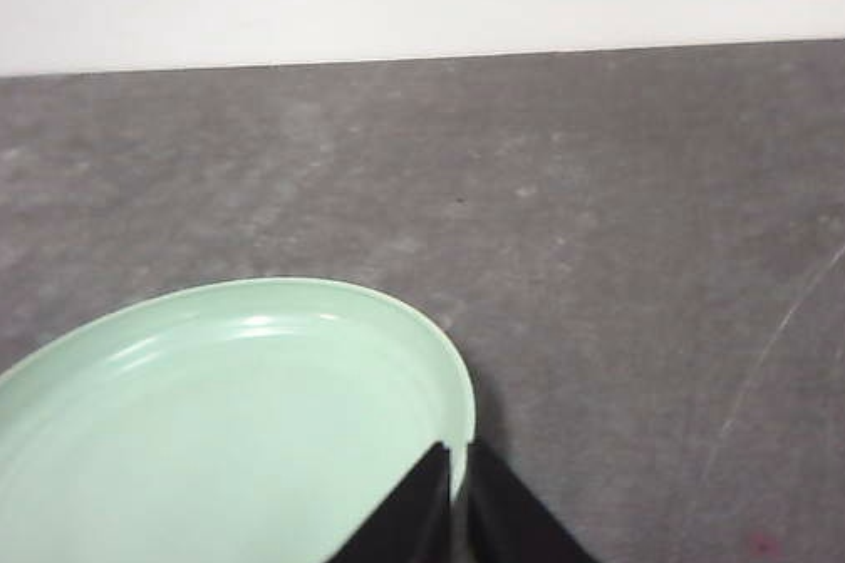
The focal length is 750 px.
| lateral move to align with the plate at pixel (x=188, y=471) | Left by 0.101 metres. |
| TCP vertical move in camera frame for the plate at pixel (x=188, y=471) | Down. |
